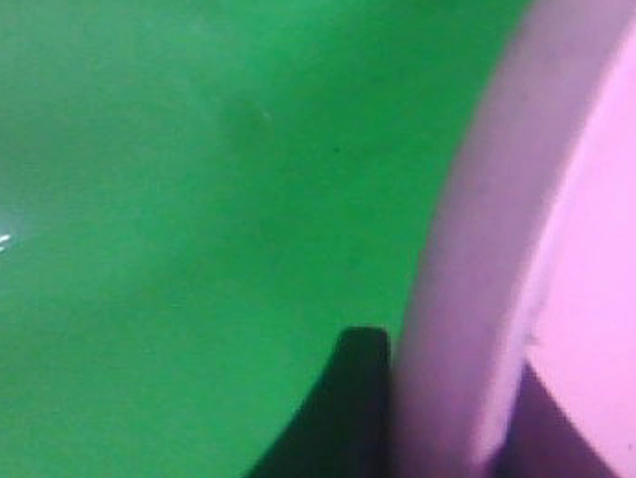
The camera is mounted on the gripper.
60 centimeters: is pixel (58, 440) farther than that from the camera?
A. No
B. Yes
A
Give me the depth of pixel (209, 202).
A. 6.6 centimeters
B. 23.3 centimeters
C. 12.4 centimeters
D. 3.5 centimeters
B
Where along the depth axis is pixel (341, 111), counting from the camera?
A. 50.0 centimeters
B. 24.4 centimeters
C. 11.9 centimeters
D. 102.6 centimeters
B
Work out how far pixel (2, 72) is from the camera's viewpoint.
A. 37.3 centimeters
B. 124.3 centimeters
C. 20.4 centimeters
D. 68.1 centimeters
C
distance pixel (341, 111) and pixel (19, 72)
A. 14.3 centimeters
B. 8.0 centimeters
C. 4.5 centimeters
B
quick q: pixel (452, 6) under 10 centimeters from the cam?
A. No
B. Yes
A
